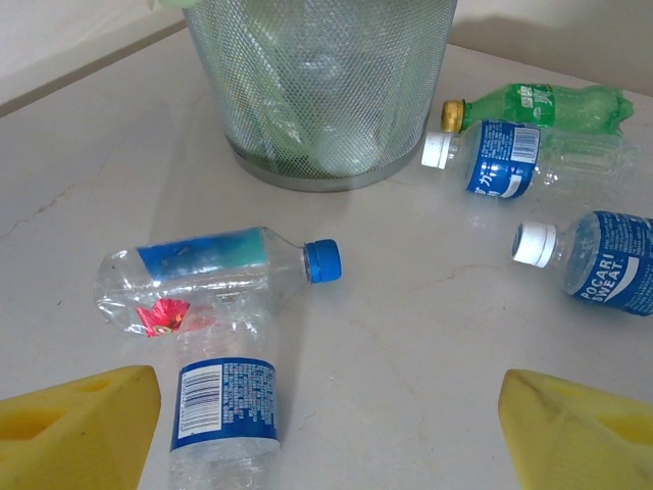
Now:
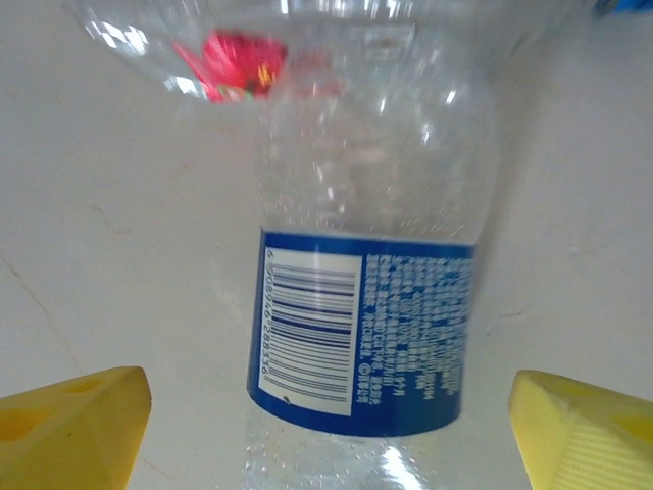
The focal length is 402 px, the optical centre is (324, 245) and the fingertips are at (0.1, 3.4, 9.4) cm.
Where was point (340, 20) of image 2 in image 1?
[212, 291]
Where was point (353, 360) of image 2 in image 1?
[220, 405]
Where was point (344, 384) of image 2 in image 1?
[217, 416]
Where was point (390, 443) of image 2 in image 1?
[238, 440]
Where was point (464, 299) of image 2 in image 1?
[267, 383]
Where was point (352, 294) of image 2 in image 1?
[219, 379]
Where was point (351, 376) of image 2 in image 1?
[220, 412]
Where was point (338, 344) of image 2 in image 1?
[214, 400]
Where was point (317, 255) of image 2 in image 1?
[203, 367]
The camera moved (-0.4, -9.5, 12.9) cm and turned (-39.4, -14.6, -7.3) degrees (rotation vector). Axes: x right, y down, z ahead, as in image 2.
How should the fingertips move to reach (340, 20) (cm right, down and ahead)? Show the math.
Match in image 1: (212, 291)
Lens distortion: too large to triangulate
Depth by eye ~ 10.4 cm
Right of the camera = (x - centre x) * depth / focal length = (340 - 324) * 10.4 / 402 = 0.4 cm
Down from the camera = (y - centre y) * depth / focal length = (20 - 245) * 10.4 / 402 = -5.8 cm
From the fingertips = (right, down, depth) - fingertips = (0.4, -5.8, 10.4) - (0.1, 3.4, 9.4) = (0.3, -9.2, 1.0) cm
Would the fingertips close on that exact spot? no
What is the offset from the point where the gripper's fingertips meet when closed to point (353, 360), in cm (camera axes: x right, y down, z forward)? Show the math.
Match in image 1: (220, 405)
Lens distortion: small
Corrected for the turn = (220, 405) rotated by (39.4, 14.6, 7.3) degrees = (329, 108)
Shift in y = 108 - 360 = -252 px
Pixels from centre = 108 - 245 = -137 px
Depth = (focal length * move down - pixels from centre * move ahead) / shift = (402 * (-9.5) - (-137) * 12.9) / (-252) = (-3819 - (-1767.3)) / (-252) = -2051.7 / (-252) = 8.1 cm
Right of the camera = (x - centre x) * depth / focal length = (353 - 324) * 8.1 / 402 = 0.6 cm
Down from the camera = (y - centre y) * depth / focal length = (360 - 245) * 8.1 / 402 = 2.3 cm
From the fingertips = (right, down, depth) - fingertips = (0.6, 2.3, 8.1) - (0.1, 3.4, 9.4) = (0.5, -1.1, -1.3) cm
Would the fingertips close on that exact spot? maybe
